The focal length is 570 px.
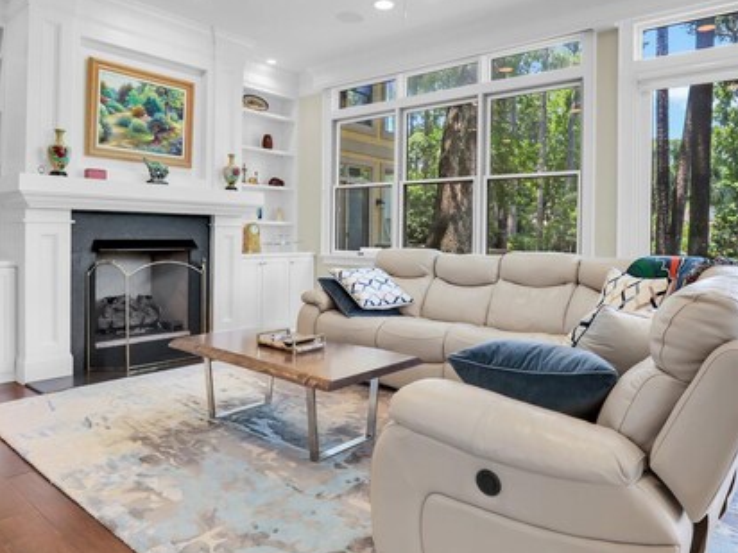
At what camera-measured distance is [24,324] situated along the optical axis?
13.3 feet

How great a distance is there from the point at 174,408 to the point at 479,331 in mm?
1917

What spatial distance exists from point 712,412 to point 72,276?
14.0 feet

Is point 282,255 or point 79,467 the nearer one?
point 79,467

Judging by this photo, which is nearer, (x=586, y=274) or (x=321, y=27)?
(x=586, y=274)

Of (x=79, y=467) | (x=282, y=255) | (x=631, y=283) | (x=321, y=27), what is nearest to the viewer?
(x=79, y=467)

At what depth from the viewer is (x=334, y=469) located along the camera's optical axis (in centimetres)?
263

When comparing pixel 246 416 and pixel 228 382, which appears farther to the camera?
pixel 228 382

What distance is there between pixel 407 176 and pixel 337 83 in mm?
1366

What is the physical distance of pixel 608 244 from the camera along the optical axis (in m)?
4.45

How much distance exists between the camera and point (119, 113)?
4.59m

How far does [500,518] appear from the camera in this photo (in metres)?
1.47

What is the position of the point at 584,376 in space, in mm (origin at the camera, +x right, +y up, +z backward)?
(548, -251, -1460)

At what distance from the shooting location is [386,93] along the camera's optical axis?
5.93 m

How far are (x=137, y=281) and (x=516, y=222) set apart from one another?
11.3 feet

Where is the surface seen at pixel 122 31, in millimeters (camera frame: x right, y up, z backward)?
(-1998, 1995, -4505)

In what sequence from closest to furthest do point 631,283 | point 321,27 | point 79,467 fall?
point 79,467 < point 631,283 < point 321,27

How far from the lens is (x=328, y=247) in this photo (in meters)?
6.43

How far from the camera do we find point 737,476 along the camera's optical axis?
229cm

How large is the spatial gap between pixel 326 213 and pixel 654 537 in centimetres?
543

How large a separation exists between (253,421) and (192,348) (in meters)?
0.54

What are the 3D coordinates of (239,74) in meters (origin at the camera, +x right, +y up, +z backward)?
(-1.25, 1.95, -5.36)

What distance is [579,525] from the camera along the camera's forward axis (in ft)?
4.45
